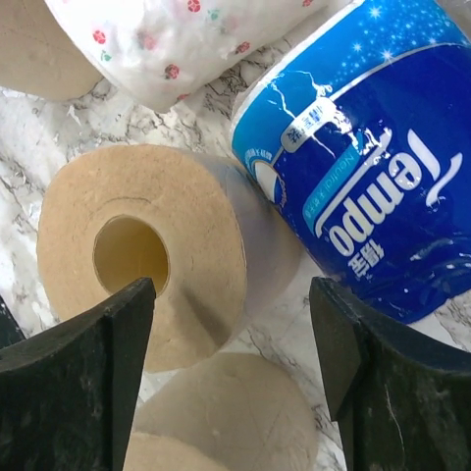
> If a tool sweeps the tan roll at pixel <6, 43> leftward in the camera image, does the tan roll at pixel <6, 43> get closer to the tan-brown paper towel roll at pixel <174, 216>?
no
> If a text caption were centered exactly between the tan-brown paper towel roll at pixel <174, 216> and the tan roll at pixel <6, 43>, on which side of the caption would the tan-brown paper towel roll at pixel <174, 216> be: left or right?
right
